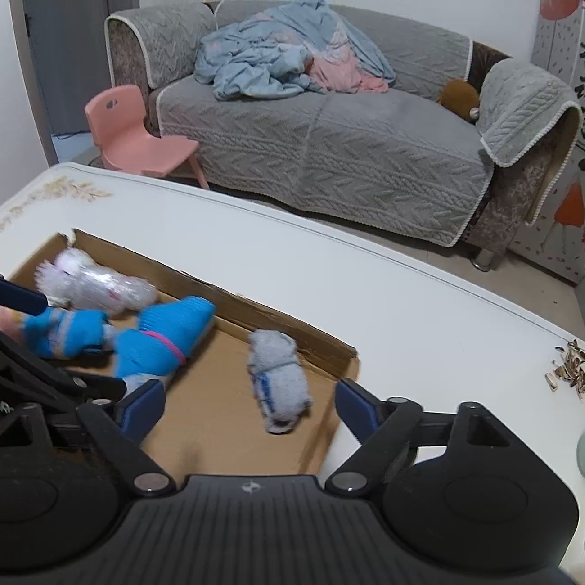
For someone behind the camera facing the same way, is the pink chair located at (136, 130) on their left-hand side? Yes
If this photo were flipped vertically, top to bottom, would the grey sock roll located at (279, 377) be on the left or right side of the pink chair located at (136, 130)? Right
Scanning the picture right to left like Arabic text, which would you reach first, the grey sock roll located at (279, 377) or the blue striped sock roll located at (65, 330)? The grey sock roll
